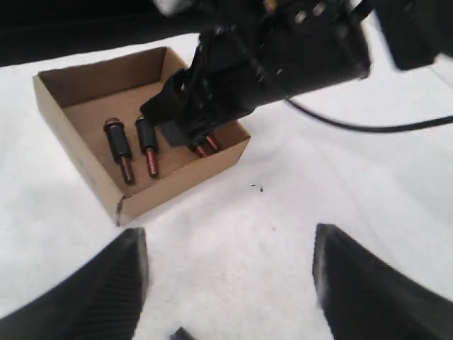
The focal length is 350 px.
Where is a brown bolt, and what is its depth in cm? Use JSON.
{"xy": [114, 127], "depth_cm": 36.7}
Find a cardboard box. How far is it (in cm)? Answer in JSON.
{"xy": [78, 97], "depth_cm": 38.2}
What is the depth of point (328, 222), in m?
0.39
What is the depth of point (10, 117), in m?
0.35
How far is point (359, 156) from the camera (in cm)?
46.6
